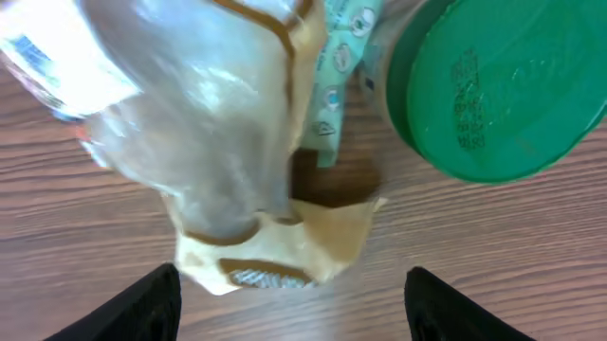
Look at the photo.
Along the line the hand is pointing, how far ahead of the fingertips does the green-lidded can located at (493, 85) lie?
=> approx. 2.3 centimeters
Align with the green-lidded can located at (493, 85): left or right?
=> right
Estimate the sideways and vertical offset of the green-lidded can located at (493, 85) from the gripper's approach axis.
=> right by 5.9 centimeters and up by 5.6 centimeters
